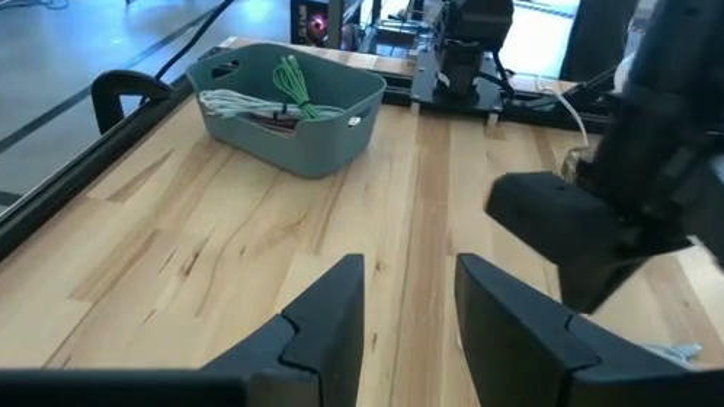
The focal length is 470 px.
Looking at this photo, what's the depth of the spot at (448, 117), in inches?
25.4 inches

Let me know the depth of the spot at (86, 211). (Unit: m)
0.439 meters

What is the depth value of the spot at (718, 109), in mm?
193 millimeters

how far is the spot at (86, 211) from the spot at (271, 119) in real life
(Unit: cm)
20.1 centimeters

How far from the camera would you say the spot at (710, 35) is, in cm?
18.7 centimeters

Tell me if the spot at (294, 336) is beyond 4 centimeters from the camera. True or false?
true

